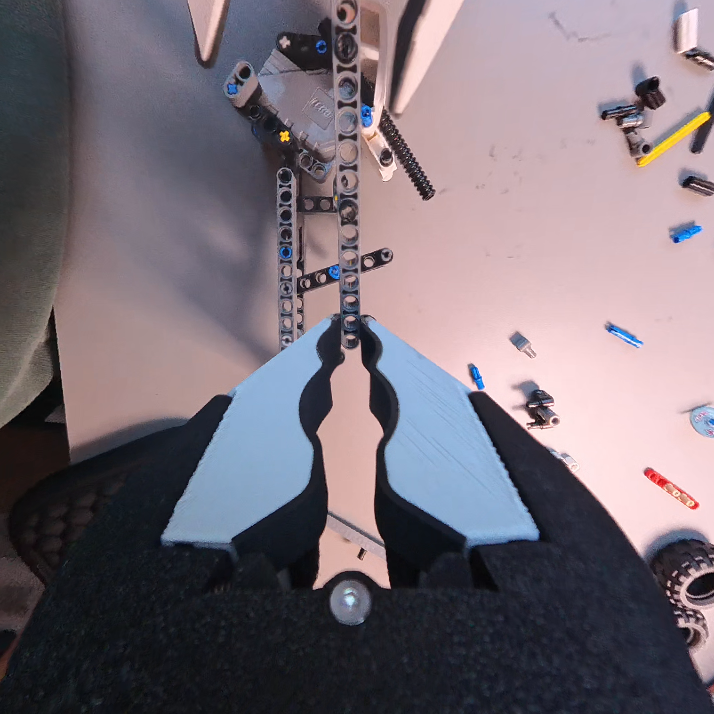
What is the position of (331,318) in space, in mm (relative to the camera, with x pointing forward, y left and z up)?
(135, 9, 14)

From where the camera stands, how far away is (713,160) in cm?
21.9

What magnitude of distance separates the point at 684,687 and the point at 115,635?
0.243 ft

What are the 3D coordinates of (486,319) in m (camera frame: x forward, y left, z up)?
(0.244, -0.083, 0.024)

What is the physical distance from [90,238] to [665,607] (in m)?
0.278

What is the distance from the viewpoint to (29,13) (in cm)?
16.3

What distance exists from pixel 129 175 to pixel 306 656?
244 mm

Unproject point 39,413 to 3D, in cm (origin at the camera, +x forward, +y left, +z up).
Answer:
(32.6, 27.4, -4.9)

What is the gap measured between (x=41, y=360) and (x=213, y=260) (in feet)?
0.391

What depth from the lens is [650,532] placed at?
0.303 m

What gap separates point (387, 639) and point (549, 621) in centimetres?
2.2

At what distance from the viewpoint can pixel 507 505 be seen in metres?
0.069

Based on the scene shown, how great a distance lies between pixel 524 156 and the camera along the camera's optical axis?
0.704 ft

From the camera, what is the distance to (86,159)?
206 millimetres

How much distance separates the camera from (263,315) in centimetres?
23.7

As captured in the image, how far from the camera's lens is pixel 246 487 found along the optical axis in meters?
0.072

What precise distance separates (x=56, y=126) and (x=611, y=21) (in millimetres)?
281

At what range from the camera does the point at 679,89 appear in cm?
20.7
